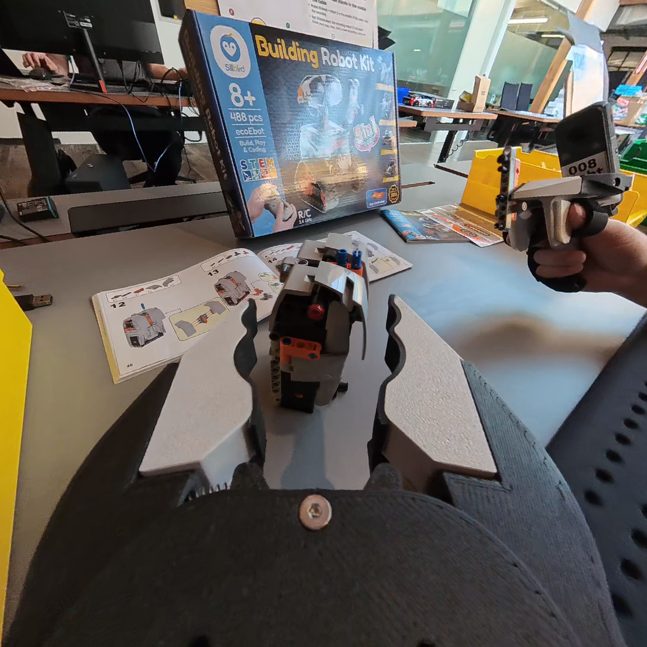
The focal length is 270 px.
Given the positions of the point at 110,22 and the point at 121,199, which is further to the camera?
the point at 110,22

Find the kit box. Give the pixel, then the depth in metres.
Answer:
(297, 126), 0.362 metres

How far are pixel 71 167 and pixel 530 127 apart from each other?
5120 mm

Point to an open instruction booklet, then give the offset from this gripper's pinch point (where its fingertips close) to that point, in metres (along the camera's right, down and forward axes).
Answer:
[168,315], offset (-0.153, 0.006, 0.116)

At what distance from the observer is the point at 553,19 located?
4790mm

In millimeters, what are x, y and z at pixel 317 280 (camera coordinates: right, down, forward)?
(-3, -21, 130)

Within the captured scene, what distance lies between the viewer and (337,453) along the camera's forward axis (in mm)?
188

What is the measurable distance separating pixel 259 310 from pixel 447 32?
670.0 centimetres

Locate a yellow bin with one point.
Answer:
[497, 182]

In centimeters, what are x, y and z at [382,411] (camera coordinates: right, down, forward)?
(1.6, 2.4, 7.5)

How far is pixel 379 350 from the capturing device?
26.4 centimetres

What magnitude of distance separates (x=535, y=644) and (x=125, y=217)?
21.51 inches

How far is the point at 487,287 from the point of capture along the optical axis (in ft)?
1.21

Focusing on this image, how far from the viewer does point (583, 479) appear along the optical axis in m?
0.17

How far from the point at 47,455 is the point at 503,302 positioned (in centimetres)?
45.4

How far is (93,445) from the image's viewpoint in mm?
177

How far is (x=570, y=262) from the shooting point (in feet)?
0.95

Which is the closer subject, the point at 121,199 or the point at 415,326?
the point at 415,326

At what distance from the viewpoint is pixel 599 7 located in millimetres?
4442

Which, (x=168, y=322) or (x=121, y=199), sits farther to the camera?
(x=121, y=199)

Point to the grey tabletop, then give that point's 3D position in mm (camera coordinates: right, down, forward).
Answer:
(490, 350), at (171, 27, 278)
